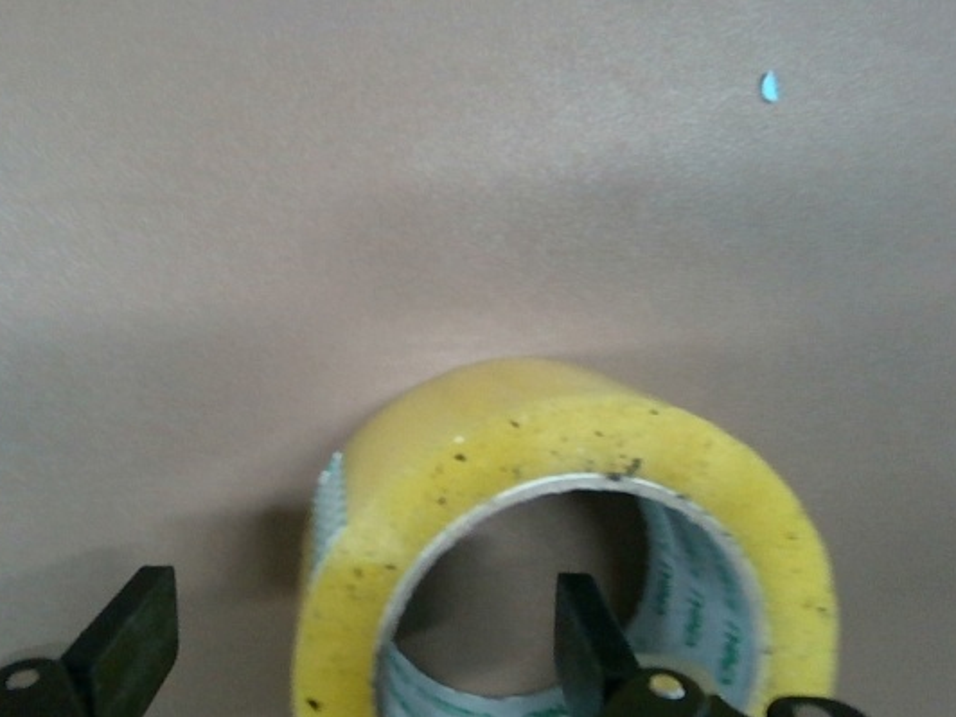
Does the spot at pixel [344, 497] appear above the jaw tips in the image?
yes
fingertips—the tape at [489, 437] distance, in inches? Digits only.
2.8
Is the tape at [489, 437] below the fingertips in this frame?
no
